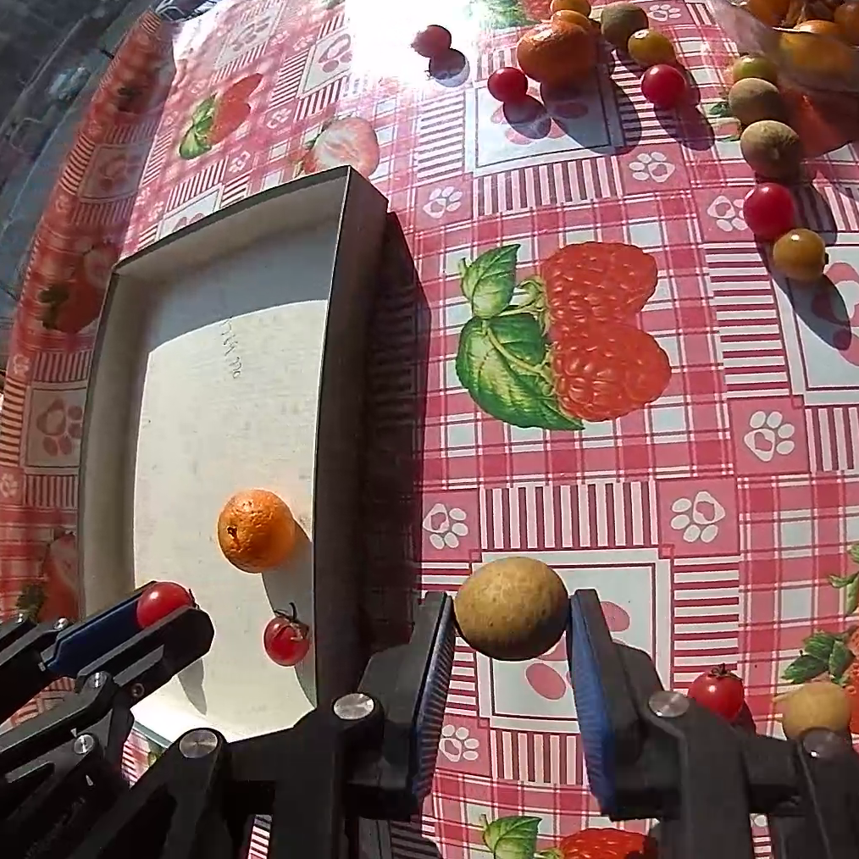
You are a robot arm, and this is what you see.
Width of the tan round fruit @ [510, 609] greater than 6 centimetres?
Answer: No.
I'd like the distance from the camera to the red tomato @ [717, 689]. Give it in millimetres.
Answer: About 155 millimetres.
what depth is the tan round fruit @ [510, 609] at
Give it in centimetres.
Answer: About 11 centimetres.
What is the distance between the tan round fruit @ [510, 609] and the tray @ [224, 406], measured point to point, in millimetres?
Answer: About 212 millimetres.
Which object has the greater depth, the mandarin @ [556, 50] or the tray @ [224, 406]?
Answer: The tray.
